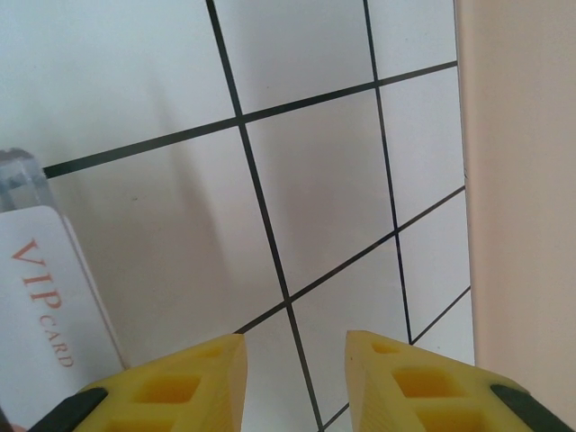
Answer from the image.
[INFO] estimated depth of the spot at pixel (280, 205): 19 cm
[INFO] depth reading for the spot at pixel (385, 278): 25 cm
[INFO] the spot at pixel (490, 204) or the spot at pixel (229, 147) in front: the spot at pixel (229, 147)
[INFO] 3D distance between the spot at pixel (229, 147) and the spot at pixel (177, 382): 11 cm
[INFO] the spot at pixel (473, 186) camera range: 31 cm
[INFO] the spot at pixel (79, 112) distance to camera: 13 cm
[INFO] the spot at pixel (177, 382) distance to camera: 7 cm
